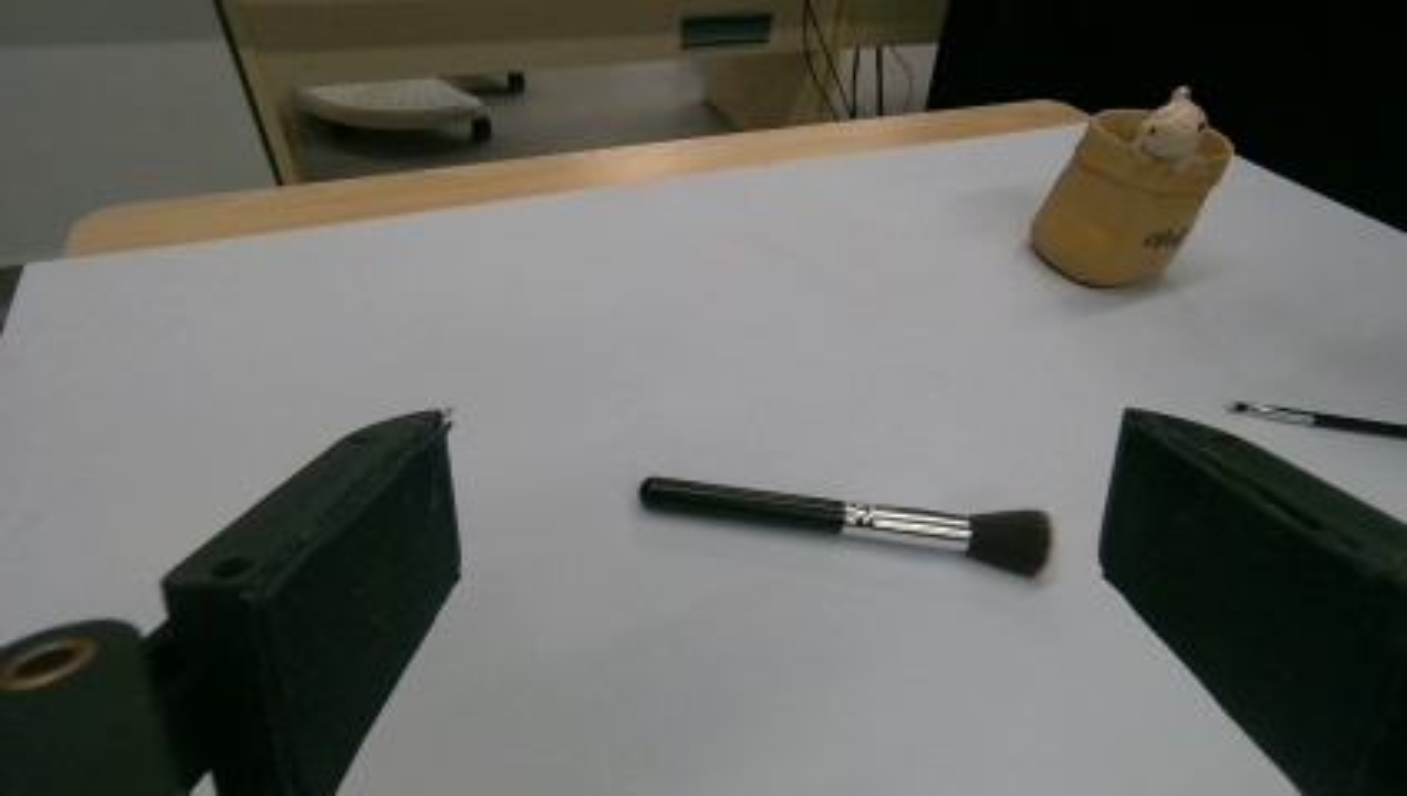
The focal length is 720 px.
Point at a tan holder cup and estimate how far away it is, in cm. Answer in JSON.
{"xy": [1110, 223], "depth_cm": 38.5}
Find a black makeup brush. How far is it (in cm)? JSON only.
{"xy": [1003, 538], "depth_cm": 25.2}
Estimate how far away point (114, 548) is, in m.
0.232
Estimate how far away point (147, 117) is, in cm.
113.6
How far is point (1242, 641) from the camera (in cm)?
7.3
